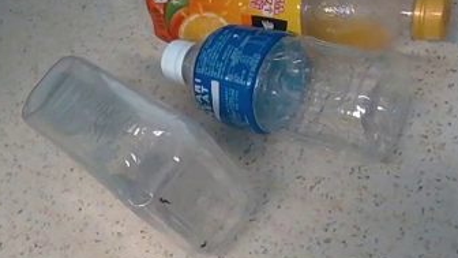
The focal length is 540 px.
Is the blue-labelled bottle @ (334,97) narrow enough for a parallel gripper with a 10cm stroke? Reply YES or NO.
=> YES.
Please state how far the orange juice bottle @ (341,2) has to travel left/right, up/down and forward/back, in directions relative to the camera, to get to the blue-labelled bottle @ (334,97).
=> 1.3cm left, then 6.4cm down, then 4.5cm back.
